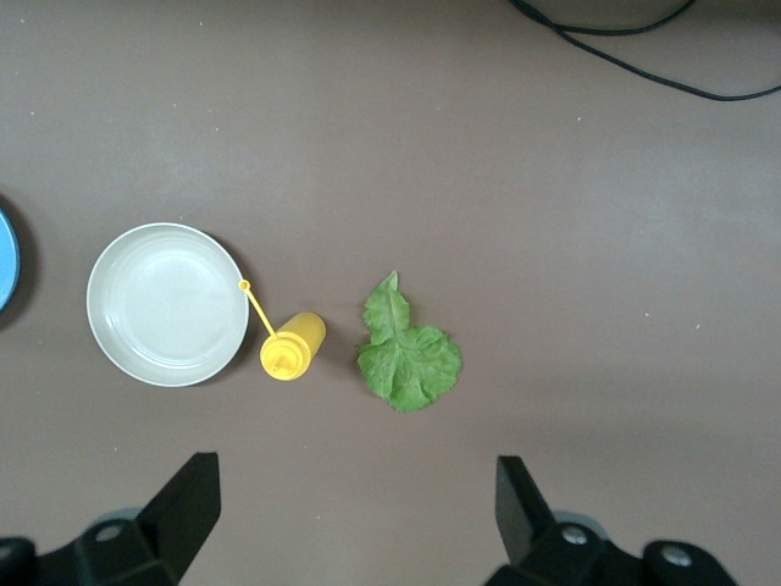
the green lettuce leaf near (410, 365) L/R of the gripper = right
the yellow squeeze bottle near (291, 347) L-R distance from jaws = left 8.0 centimeters
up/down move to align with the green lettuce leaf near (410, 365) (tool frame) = down 7.2 centimeters
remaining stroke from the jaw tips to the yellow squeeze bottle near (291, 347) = 26.7 centimeters
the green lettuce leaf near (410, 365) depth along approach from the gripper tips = 39.8 centimeters
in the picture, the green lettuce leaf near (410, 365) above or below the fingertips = above
